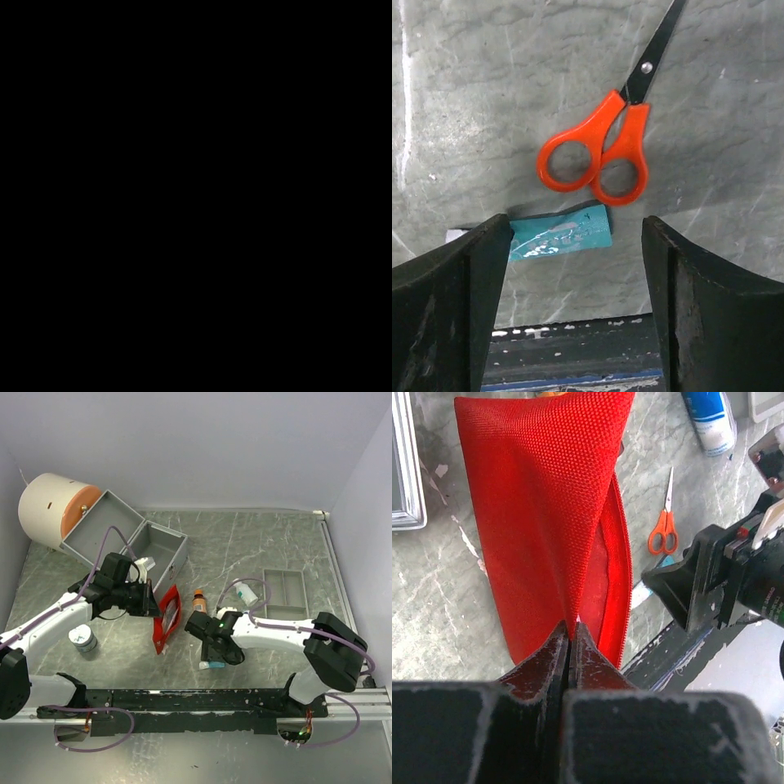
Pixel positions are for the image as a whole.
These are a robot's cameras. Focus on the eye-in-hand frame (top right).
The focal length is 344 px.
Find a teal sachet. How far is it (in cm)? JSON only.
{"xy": [562, 234], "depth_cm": 15.5}
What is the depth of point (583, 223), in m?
0.15
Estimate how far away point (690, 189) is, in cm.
14.9
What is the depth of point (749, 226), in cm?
16.3
